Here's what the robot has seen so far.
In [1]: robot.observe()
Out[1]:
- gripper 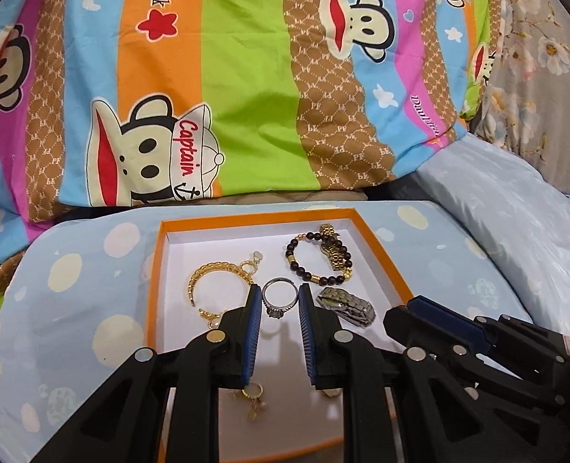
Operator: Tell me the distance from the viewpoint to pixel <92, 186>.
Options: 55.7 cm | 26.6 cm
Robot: 26.6 cm
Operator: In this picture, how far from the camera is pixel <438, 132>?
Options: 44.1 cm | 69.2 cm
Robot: 44.1 cm
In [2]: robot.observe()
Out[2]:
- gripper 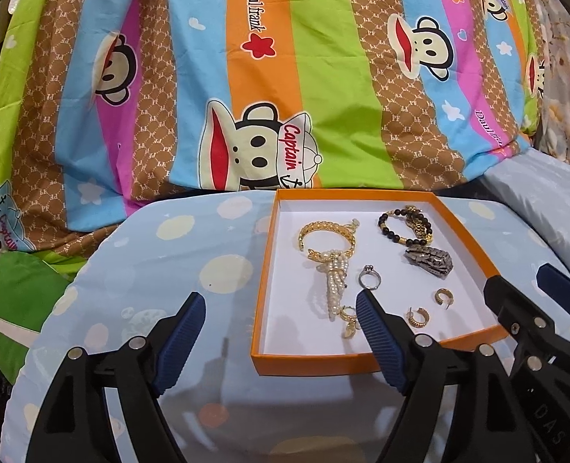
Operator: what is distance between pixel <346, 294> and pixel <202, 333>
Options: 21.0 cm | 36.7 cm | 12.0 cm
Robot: 12.0 cm
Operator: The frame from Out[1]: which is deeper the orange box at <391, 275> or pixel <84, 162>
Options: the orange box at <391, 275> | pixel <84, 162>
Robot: pixel <84, 162>
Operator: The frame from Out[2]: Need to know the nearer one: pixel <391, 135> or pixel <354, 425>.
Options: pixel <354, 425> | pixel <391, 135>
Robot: pixel <354, 425>
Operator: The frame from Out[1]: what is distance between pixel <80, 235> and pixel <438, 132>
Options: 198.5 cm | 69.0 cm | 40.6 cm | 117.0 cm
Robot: 69.0 cm
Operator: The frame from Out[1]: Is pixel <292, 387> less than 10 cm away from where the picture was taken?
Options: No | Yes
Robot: No
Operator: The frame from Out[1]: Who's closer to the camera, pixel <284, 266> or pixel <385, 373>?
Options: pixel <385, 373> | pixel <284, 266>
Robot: pixel <385, 373>
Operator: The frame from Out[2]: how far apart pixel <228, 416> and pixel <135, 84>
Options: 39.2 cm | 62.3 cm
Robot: 62.3 cm
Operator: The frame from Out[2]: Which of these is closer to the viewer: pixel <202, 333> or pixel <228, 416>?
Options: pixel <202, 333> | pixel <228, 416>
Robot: pixel <228, 416>
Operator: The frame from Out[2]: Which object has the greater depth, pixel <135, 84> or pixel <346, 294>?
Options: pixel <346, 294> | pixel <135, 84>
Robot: pixel <135, 84>
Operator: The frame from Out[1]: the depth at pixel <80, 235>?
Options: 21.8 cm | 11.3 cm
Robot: 21.8 cm
